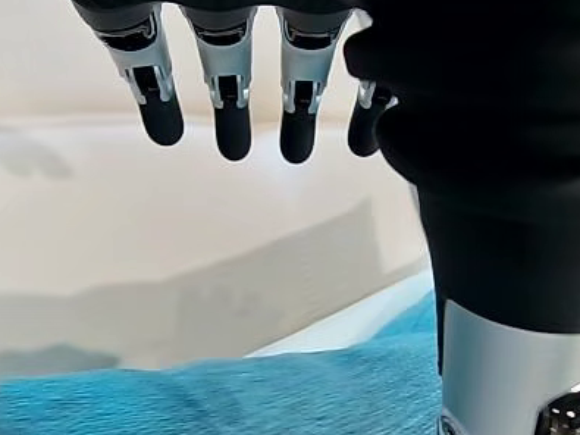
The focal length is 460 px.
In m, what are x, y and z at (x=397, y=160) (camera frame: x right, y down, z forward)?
(0.015, -0.008, 0.068)

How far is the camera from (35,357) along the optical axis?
234 millimetres

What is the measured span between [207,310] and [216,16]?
0.208 m

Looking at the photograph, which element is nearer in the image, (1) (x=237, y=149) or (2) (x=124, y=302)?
(1) (x=237, y=149)

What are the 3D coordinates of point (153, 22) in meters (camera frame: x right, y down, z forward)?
(-0.037, -0.052, 0.125)

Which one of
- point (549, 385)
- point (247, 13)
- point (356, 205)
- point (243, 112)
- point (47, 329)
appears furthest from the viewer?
point (356, 205)

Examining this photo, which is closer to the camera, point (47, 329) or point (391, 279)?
point (47, 329)

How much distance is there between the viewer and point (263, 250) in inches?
13.64

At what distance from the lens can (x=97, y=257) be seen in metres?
0.261

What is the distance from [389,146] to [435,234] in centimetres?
1.5

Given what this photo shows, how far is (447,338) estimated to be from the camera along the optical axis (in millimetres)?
77

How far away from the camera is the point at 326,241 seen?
0.402m

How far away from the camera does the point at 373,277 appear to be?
1.444ft

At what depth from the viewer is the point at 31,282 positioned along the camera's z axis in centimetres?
24.0

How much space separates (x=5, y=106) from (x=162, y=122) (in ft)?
0.475

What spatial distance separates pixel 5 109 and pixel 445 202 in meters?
0.265

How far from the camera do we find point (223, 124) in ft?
0.619

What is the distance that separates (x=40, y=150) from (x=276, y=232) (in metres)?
0.175

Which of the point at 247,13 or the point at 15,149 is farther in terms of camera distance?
the point at 15,149

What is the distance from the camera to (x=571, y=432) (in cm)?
7.4

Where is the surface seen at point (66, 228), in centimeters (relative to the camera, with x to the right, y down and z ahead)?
(-12.7, 0.6, 25.5)

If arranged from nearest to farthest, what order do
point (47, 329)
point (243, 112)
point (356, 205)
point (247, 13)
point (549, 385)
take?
1. point (549, 385)
2. point (247, 13)
3. point (243, 112)
4. point (47, 329)
5. point (356, 205)

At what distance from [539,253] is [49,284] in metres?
0.248
